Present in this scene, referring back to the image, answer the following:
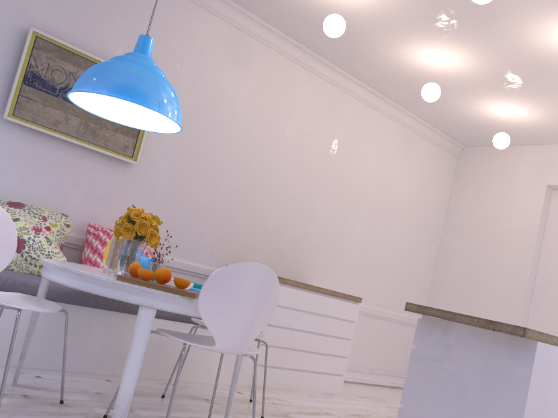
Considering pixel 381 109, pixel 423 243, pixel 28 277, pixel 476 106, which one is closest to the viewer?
pixel 28 277

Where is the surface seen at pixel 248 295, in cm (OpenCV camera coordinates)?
(-13, 38, 261)

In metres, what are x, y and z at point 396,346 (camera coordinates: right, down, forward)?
(1.32, 1.55, 6.65)

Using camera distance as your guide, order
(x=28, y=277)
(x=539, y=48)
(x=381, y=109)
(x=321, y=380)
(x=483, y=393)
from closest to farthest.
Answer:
(x=483, y=393)
(x=28, y=277)
(x=539, y=48)
(x=321, y=380)
(x=381, y=109)

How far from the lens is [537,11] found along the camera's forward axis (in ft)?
13.0

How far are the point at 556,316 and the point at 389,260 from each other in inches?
69.2

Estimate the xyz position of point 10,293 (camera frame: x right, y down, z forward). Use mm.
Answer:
(-1248, 394, 2777)

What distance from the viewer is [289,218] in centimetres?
551

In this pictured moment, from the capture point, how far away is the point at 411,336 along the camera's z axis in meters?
6.82

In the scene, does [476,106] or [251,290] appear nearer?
[251,290]

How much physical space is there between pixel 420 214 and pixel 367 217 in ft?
2.94

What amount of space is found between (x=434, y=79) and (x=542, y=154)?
1.82m

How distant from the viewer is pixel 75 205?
13.8 ft

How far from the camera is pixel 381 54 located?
5204 millimetres

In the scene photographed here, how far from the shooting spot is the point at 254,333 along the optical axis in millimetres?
2699

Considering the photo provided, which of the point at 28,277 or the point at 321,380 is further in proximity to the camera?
the point at 321,380

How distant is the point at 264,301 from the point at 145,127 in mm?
1200

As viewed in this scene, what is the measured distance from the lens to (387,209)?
641 centimetres

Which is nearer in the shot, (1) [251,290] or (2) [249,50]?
(1) [251,290]

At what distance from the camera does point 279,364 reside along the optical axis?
4601 mm

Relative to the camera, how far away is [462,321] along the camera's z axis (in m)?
2.80

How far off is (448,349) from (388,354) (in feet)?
12.2

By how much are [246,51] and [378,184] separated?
2090 millimetres
